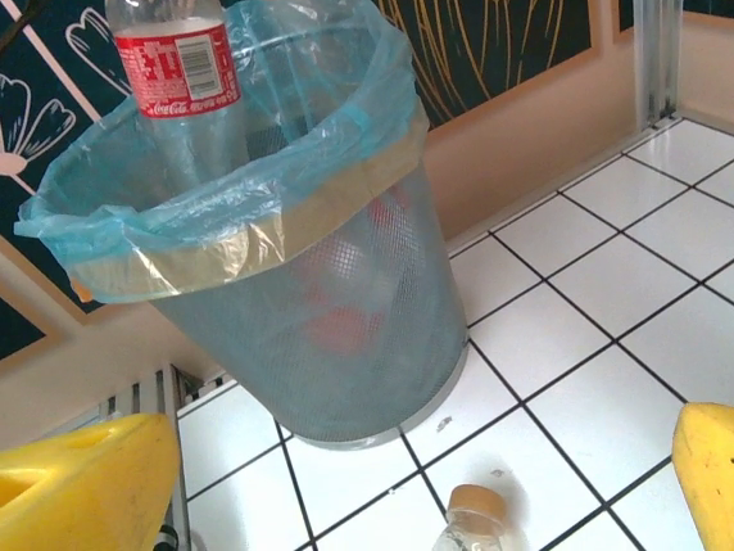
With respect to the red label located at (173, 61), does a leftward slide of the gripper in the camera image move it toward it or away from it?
toward it
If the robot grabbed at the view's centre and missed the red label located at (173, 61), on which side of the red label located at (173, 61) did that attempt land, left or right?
right
